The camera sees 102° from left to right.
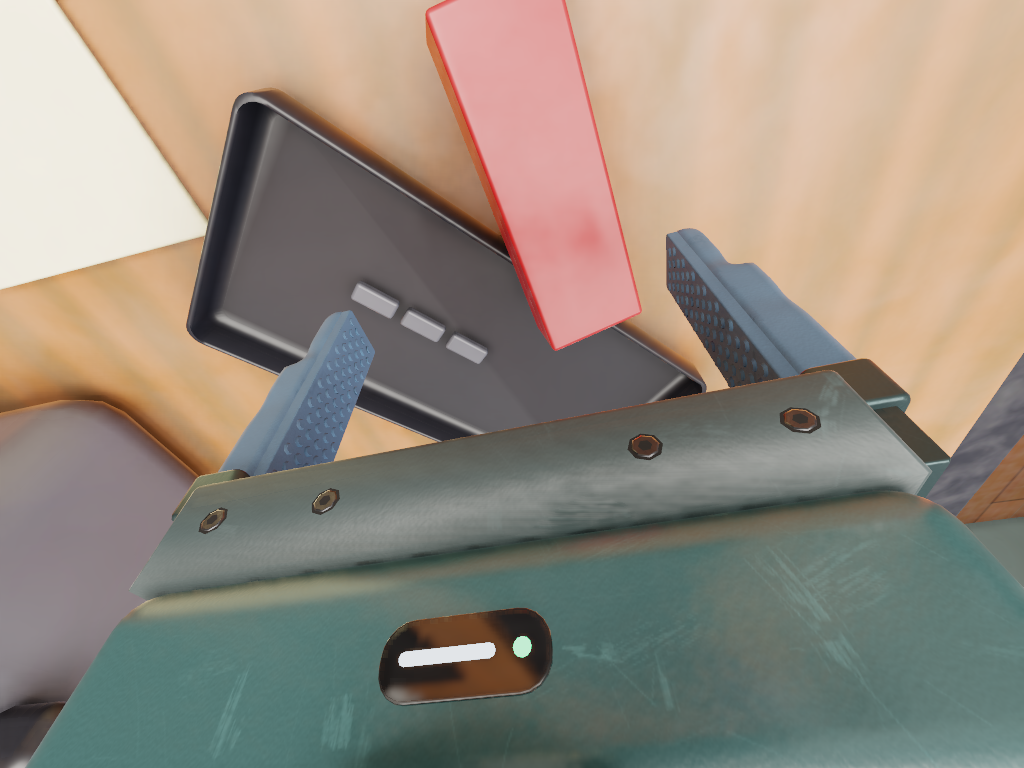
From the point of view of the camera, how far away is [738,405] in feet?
0.200

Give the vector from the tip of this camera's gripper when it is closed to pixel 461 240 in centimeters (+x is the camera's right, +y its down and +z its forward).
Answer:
(-2.5, -4.5, 7.0)

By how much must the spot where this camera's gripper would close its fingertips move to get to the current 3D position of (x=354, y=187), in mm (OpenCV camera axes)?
(-75, -65, 53)

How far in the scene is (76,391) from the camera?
287mm

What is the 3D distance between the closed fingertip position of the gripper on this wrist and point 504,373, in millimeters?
131

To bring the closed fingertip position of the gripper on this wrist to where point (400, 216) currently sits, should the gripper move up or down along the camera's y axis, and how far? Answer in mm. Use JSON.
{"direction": "up", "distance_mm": 54}

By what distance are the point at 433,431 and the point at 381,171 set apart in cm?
16.7

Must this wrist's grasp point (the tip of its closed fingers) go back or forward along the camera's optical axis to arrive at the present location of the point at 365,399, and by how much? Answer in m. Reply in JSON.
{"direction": "forward", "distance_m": 0.125}

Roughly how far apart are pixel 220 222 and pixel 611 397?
24.5 cm

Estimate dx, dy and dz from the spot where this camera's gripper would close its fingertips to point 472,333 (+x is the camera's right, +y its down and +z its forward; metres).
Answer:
(-0.023, 0.000, 0.108)

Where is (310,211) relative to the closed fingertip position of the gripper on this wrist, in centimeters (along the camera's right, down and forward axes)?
(-9.9, -5.6, 6.0)

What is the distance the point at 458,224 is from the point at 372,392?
0.137 meters

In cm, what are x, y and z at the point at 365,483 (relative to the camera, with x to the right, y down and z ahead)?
(-2.4, 1.6, 6.8)

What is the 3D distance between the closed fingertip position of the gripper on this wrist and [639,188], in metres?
0.110

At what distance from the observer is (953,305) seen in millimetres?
254

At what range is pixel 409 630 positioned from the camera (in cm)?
4.7

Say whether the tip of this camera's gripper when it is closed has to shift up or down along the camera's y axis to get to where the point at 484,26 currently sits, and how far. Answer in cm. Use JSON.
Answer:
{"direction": "up", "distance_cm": 8.5}

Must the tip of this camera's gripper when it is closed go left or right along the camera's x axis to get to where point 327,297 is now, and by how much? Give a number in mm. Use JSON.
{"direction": "left", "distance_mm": 105}

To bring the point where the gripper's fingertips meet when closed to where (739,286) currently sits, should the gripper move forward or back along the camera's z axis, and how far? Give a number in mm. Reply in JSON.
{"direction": "back", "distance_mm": 47}

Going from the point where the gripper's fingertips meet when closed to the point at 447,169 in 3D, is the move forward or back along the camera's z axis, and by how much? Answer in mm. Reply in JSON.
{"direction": "forward", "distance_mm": 51}
